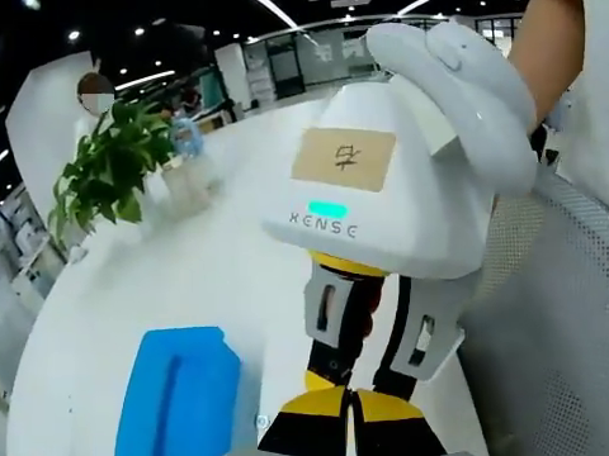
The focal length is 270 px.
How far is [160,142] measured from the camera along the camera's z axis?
568mm

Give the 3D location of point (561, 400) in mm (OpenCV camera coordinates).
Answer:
(175, 119, 91)

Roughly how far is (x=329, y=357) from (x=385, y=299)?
16.0 centimetres

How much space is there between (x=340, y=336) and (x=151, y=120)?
0.671 meters

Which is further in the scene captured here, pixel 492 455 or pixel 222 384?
pixel 222 384

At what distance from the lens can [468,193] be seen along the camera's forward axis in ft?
0.193

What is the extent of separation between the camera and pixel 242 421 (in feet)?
0.681

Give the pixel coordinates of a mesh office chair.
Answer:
[593, 373]

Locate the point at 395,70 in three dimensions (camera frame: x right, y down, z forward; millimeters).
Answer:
(20, -40, 56)

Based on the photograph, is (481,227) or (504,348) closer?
(481,227)

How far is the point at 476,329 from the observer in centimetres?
20.4

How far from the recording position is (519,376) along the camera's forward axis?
0.460 feet

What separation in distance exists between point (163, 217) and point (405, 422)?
0.737 meters

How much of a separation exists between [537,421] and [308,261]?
0.323 m

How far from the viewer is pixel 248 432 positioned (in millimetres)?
197

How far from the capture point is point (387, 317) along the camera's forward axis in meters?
0.259

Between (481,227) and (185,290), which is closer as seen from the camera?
(481,227)

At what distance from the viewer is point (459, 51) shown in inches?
1.57

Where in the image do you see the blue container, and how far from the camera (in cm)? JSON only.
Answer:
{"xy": [180, 404], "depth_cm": 23.3}

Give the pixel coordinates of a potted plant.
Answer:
(112, 171)
